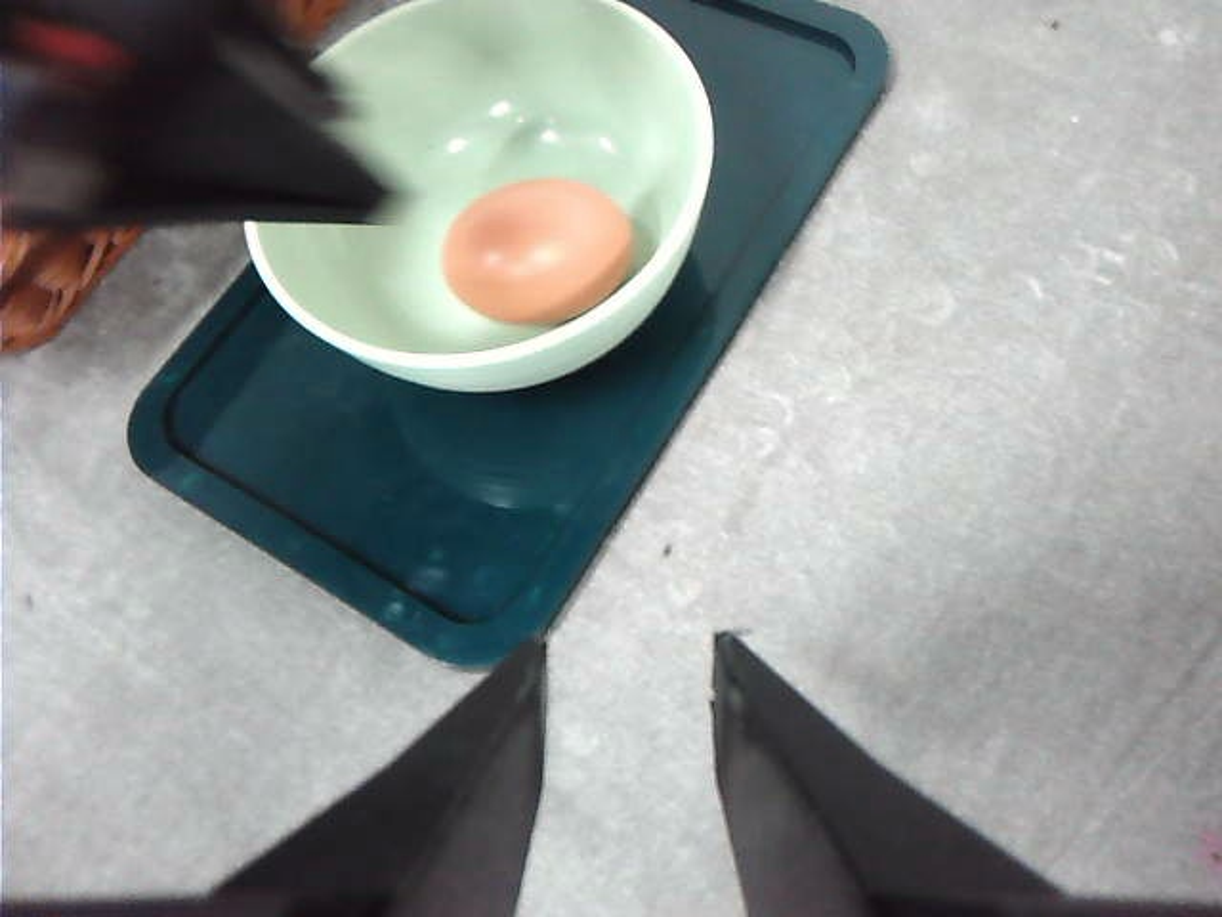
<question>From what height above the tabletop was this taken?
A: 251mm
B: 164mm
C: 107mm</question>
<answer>A</answer>
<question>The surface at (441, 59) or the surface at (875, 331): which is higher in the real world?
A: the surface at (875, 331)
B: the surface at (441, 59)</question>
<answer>B</answer>
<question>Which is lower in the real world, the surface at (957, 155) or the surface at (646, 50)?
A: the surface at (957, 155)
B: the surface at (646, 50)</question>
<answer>A</answer>
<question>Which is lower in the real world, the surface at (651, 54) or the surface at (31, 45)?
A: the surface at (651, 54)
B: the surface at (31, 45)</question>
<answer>A</answer>
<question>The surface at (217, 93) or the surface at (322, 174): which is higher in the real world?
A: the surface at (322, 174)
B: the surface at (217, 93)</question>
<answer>B</answer>
